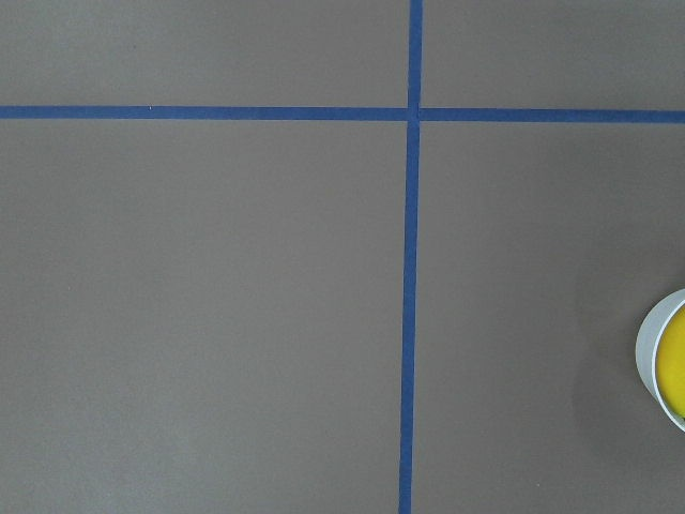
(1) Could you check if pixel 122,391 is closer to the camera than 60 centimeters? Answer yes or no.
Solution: Yes.
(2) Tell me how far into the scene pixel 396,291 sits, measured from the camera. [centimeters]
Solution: 39.2 centimeters.
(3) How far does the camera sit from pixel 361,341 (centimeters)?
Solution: 39.5 centimeters.
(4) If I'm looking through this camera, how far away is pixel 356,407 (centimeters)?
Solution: 39.8 centimeters.
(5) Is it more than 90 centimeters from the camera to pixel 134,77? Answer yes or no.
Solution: No.
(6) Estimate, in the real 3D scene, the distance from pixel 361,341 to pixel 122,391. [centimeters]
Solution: 19.8 centimeters.
